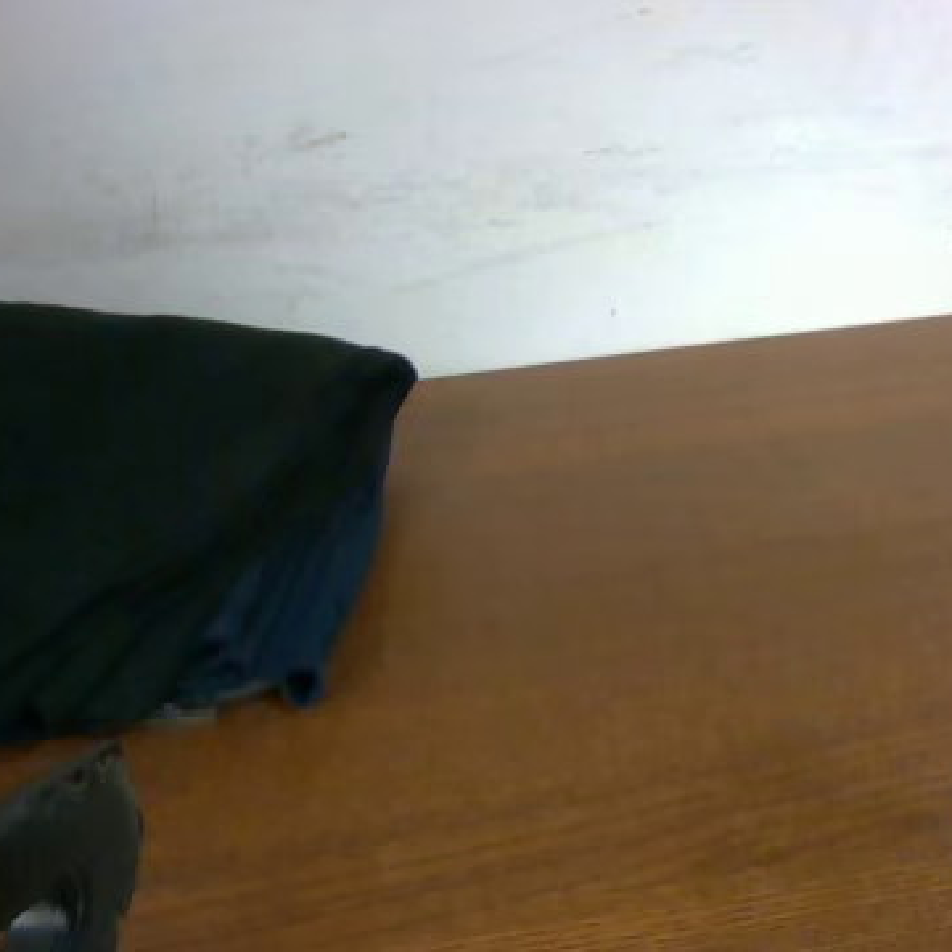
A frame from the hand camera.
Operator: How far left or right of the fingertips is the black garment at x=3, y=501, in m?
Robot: Maybe 0.240 m left.
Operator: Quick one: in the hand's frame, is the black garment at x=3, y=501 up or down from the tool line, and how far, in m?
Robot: It's 0.099 m down.
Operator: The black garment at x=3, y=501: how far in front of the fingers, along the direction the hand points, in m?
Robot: About 0.254 m along the axis.
